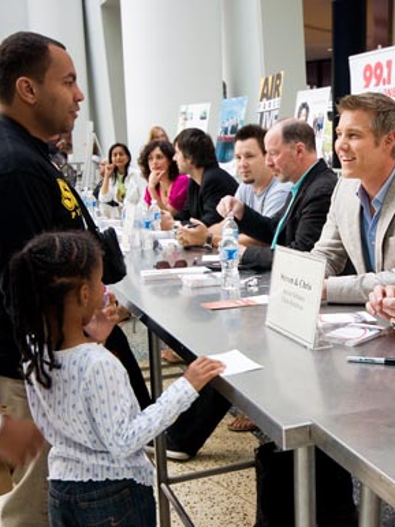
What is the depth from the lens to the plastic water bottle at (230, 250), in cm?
227.7
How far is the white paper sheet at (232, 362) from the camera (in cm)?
140.6
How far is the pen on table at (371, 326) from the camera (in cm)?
165.7
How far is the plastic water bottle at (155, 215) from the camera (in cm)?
371.9
